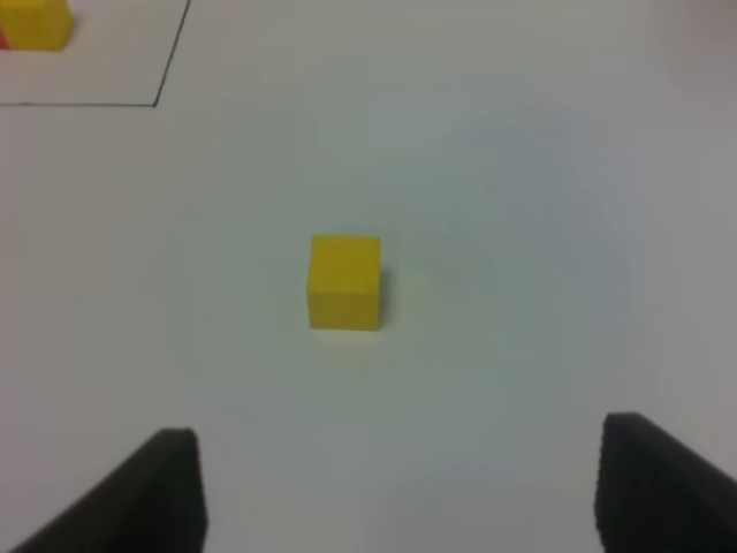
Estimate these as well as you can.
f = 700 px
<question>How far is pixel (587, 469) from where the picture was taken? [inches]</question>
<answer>Close to 14.1 in.</answer>
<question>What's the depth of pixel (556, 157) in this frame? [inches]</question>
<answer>Pixel (556, 157) sits about 19.6 in away.</answer>
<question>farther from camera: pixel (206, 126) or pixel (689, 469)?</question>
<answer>Pixel (206, 126) sits farther back.</answer>
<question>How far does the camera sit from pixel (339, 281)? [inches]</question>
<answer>Somewhere near 15.1 in.</answer>
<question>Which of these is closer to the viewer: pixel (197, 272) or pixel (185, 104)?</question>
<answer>Pretty sure it's pixel (197, 272).</answer>
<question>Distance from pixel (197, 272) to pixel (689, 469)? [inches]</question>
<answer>Close to 14.5 in.</answer>
